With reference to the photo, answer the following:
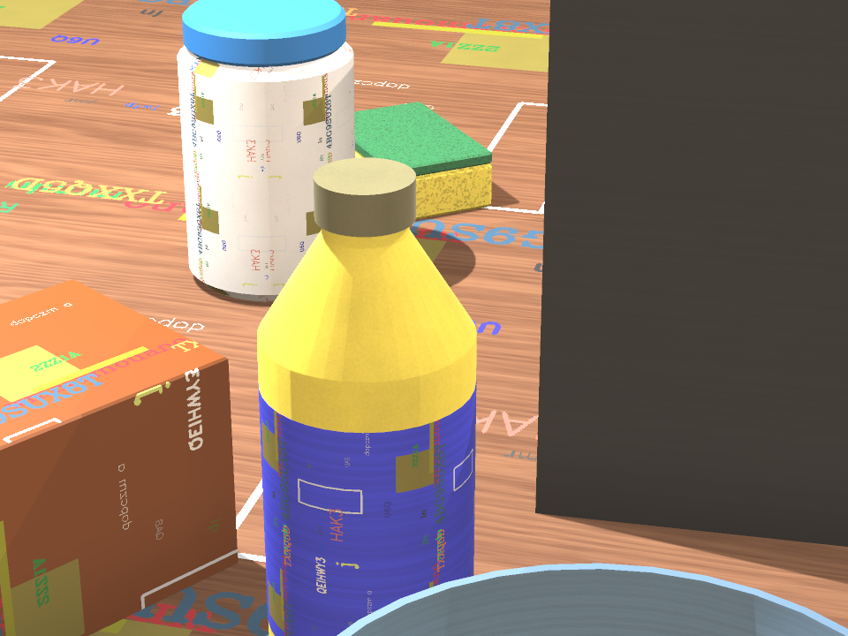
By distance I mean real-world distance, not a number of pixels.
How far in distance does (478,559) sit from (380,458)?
0.130 m

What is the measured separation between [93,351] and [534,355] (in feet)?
0.785

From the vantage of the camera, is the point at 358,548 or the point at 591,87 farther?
the point at 591,87

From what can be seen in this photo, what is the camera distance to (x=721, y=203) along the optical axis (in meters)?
0.651

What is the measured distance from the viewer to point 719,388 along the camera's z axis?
68.0 centimetres

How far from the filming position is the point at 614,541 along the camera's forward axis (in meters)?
0.699

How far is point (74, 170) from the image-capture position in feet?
3.377

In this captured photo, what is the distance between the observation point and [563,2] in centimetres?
63.3

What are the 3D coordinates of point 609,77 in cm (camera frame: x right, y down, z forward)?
(6.1, -7.9, 64.0)

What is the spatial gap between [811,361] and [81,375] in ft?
0.809

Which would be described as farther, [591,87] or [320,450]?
[591,87]

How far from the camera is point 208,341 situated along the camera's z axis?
84.6 cm

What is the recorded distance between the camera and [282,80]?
0.832 meters

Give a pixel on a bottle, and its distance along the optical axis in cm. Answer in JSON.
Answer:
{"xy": [364, 412], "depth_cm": 56.4}

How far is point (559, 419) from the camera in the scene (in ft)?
2.290

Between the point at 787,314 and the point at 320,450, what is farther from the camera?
the point at 787,314

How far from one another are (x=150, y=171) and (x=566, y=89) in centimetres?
42.8

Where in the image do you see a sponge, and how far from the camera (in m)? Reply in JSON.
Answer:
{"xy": [430, 154], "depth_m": 0.969}

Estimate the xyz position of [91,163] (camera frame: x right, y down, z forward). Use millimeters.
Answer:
(-177, -82, 1039)
